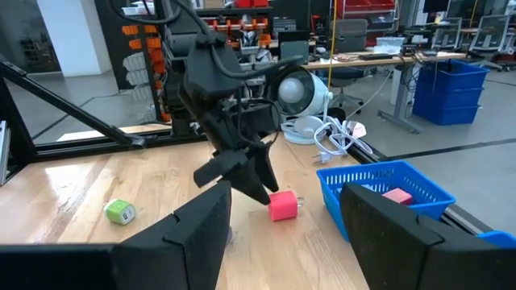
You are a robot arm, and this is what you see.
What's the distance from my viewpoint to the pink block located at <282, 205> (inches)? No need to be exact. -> 15 in, roughly.
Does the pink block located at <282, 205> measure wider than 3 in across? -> No
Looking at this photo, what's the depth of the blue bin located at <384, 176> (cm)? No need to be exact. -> The depth is 43 cm.
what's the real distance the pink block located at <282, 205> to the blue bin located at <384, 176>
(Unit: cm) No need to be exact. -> About 18 cm, straight-line.
